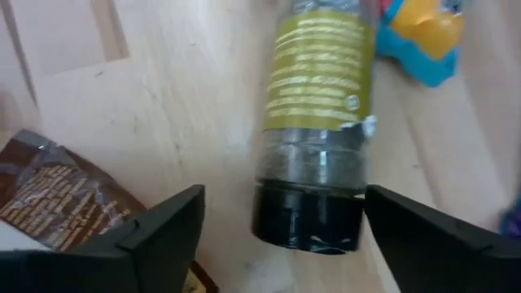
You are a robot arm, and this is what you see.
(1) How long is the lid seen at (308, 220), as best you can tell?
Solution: 4.0 cm.
